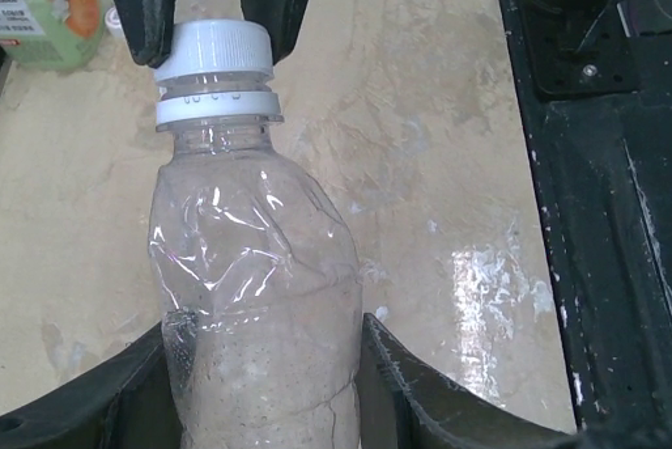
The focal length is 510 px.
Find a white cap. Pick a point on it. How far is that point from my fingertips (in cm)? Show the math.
Where the fingertips would meet: at (273, 326), depth ≈ 14.8 cm
White cap: at (207, 45), depth ≈ 11.2 cm
Ahead = object depth - fingertip depth = 11.2 - 14.8 = -3.6 cm
Right of the fingertips ≈ -1.3 cm
Down from the fingertips ≈ -6.8 cm
Total distance = √(ahead² + right² + down²) = √((-3.6)² + (-1.3)² + (-6.8)²) = 7.8 cm
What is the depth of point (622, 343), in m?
0.30
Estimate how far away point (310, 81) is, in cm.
40.6
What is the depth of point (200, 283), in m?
0.11
